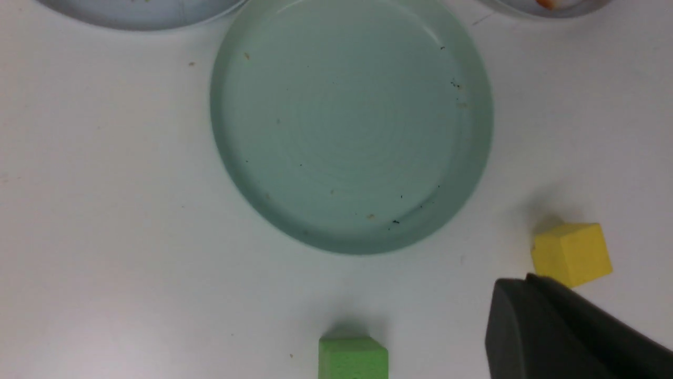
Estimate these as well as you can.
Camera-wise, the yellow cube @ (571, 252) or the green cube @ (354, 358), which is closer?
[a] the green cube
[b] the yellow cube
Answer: a
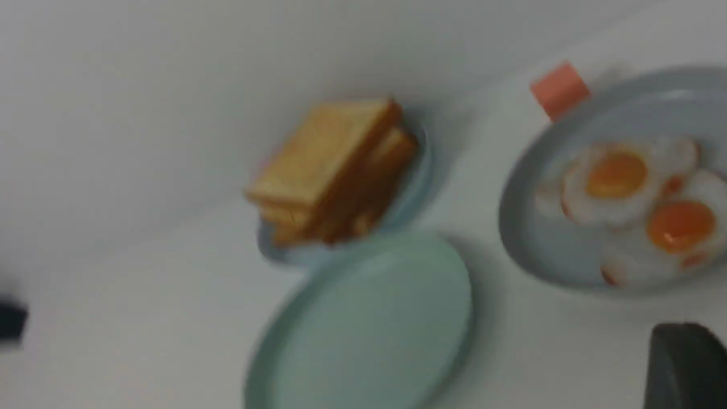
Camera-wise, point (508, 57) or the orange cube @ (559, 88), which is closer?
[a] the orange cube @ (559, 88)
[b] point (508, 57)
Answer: a
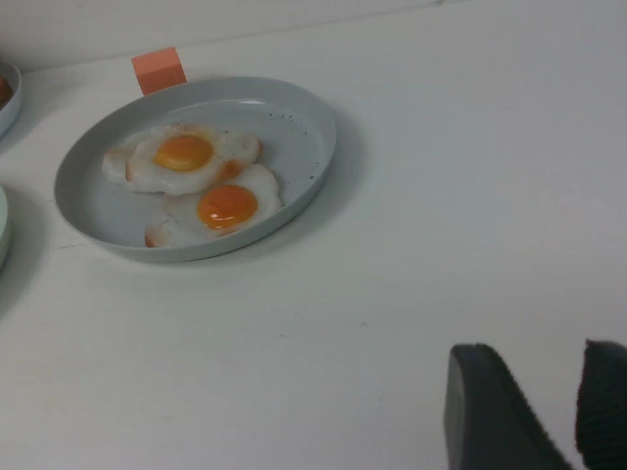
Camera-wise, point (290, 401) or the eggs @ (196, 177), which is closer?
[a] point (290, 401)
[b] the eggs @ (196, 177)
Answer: a
